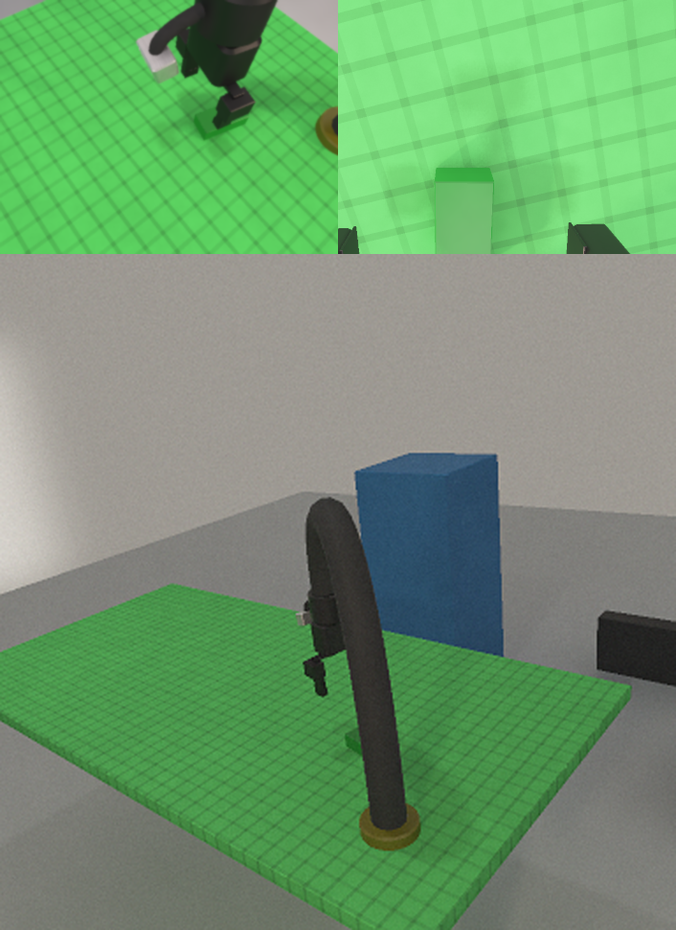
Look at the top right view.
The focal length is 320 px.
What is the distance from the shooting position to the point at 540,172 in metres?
0.236

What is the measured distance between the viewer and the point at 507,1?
0.204m

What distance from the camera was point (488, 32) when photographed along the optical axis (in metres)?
0.206

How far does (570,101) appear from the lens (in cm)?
22.7

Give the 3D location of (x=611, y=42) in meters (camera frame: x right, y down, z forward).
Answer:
(0.067, -0.055, 0.222)

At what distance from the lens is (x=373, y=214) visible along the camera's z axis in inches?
8.74

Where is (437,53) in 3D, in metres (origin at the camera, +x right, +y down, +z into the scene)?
(-0.045, -0.048, 0.203)

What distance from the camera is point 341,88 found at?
19.7 cm

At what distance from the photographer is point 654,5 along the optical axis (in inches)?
8.71

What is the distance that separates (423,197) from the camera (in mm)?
225

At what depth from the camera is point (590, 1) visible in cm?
21.3

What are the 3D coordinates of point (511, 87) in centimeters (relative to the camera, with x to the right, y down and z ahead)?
(0.2, -2.6, 21.8)
